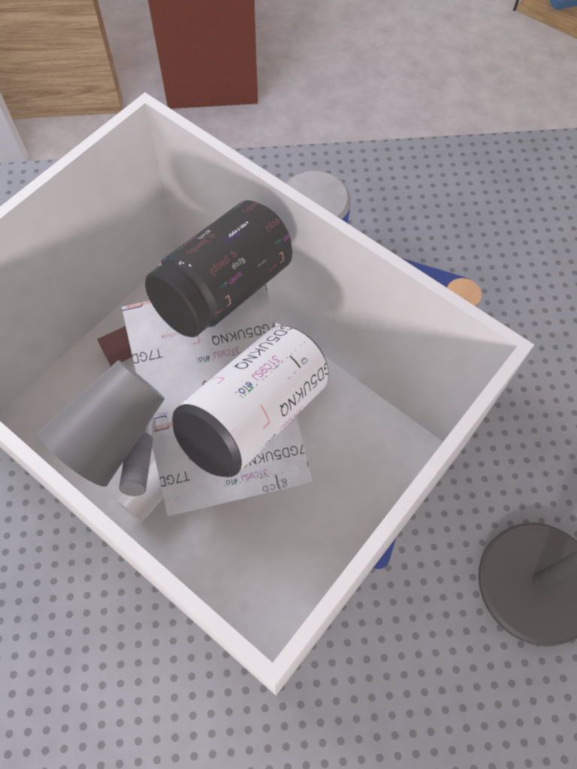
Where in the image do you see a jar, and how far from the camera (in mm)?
(219, 268), 537 mm

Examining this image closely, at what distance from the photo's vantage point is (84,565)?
26.02 inches

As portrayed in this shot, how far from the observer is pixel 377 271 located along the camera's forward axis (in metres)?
0.57

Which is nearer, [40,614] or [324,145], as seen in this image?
[40,614]

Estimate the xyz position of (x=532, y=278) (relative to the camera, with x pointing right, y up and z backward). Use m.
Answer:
(0.281, 0.122, -0.806)

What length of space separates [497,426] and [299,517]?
0.750ft

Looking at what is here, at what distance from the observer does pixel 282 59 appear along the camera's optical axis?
2200 millimetres

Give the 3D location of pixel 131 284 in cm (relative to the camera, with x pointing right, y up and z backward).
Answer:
(-17.5, 11.1, -77.6)

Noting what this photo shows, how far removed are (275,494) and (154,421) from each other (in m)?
0.16

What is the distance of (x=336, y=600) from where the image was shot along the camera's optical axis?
43.8cm

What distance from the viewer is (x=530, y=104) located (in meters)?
2.13

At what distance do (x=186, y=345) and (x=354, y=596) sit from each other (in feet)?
0.92

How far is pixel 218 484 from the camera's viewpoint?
600 mm

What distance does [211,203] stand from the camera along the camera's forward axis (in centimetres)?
67.3

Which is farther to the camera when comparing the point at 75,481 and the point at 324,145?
the point at 324,145

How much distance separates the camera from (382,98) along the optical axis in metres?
2.13

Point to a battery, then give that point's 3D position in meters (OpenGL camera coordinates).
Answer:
(137, 464), at (-0.119, -0.063, -0.551)

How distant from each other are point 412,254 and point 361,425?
0.749 feet
